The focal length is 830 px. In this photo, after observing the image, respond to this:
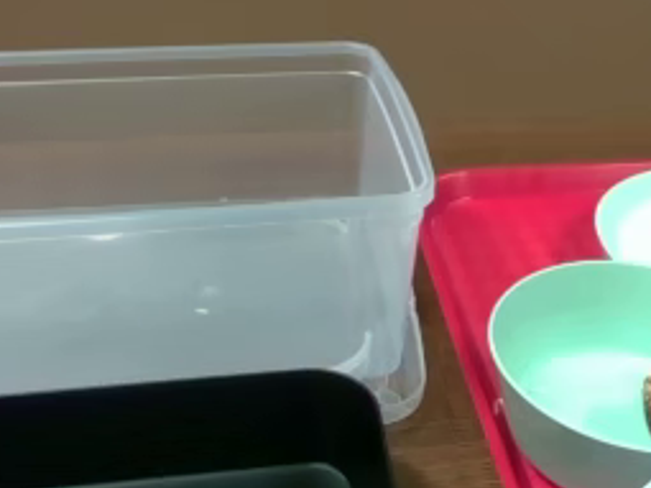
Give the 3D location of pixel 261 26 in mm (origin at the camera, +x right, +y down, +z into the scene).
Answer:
(-44, -153, 584)

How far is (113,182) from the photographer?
0.488 metres

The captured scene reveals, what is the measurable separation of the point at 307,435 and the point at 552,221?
0.781 ft

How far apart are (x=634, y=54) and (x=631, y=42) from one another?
0.036ft

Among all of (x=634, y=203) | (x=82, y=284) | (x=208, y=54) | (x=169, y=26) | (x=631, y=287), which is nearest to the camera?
(x=82, y=284)

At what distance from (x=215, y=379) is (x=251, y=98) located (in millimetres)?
200

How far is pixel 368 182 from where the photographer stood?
1.492 ft

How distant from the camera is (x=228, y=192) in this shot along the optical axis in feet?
1.636

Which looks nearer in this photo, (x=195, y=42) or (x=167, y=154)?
(x=167, y=154)

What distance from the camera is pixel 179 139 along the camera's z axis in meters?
0.477

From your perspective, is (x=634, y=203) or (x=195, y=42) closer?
(x=634, y=203)

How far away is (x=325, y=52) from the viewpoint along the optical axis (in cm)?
45.4

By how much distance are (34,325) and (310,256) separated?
10.8cm

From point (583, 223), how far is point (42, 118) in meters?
0.316

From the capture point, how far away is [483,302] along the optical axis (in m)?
0.426

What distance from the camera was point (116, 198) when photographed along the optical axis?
493 millimetres

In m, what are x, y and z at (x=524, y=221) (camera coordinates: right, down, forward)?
(0.122, -0.014, 0.497)

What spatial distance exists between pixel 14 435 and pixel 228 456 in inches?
3.08

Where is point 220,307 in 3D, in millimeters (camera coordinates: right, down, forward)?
(-40, 25, 330)

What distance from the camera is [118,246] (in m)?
0.306

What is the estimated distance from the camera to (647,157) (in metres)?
0.576

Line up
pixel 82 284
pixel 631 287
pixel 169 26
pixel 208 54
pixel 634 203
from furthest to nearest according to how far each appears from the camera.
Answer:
pixel 169 26 → pixel 634 203 → pixel 208 54 → pixel 631 287 → pixel 82 284

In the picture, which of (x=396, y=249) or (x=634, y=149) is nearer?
(x=396, y=249)
